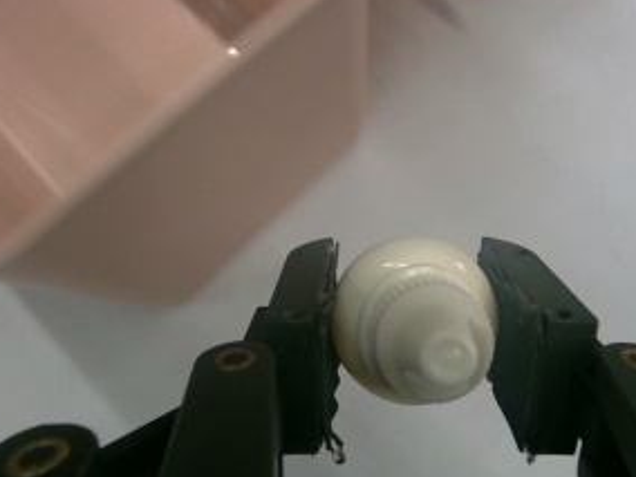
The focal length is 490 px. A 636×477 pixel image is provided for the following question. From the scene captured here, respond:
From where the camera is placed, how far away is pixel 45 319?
251 millimetres

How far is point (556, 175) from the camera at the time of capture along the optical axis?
9.45 inches

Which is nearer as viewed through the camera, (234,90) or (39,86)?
(234,90)

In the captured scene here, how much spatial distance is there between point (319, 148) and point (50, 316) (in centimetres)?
15.6

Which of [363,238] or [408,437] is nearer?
[408,437]

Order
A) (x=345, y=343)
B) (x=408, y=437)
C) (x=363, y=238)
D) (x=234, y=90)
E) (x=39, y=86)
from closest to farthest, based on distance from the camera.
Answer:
(x=345, y=343) < (x=234, y=90) < (x=408, y=437) < (x=363, y=238) < (x=39, y=86)

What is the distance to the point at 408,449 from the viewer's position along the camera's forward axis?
0.715ft

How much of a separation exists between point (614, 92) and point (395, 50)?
0.12 metres

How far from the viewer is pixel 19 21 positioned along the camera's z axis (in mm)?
291

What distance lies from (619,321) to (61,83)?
0.32 m

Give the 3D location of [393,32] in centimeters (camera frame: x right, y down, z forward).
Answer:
(4.2, -11.4, 26.8)

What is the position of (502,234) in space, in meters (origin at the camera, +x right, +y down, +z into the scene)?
(0.093, -0.002, 0.236)

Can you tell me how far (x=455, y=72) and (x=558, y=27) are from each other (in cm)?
6.5

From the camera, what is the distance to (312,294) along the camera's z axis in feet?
0.28

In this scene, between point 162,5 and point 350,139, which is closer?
point 350,139

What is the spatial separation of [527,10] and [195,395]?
283mm

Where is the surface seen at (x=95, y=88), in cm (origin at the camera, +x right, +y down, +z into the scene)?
(-11.9, -8.1, 27.7)

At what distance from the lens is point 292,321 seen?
76mm

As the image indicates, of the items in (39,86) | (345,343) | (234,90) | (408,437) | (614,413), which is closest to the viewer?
(614,413)

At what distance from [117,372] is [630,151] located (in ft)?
0.92

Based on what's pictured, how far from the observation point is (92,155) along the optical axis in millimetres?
268

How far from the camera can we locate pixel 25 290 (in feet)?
0.84

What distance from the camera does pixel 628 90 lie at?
0.810ft
